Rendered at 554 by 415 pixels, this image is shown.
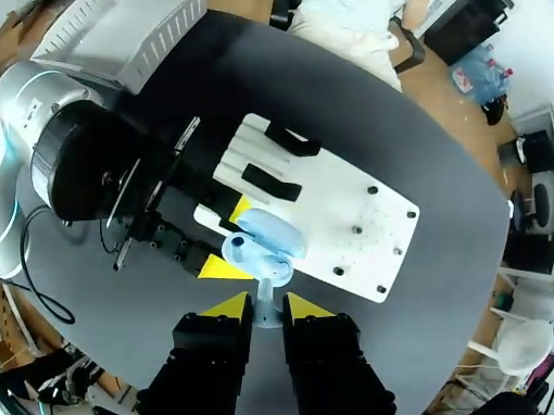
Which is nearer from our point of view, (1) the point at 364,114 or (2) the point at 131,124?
(2) the point at 131,124

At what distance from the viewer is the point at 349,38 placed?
56.5 centimetres

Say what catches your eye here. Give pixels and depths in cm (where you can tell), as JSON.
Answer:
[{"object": "open case", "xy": [264, 241], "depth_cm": 14.4}, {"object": "small white earbud", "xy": [266, 287]}]

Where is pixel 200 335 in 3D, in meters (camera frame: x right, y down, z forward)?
(-0.024, 0.040, 0.062)

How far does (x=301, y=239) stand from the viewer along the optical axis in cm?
13.8

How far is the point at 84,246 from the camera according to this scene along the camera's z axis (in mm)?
252

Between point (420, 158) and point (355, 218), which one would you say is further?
point (420, 158)

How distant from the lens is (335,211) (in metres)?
0.30

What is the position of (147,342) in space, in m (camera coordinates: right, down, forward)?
(-0.193, 0.200, 0.258)

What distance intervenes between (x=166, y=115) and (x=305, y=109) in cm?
19.8

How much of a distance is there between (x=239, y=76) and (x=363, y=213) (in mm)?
265

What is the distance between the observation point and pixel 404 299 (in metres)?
0.31

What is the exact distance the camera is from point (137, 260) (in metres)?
0.27

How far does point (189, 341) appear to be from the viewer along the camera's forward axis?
0.06m

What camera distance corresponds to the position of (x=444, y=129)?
13.53 inches

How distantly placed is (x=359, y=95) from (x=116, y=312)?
0.50 metres

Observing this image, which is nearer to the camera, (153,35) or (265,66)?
(153,35)

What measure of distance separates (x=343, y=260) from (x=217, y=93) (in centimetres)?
29.0
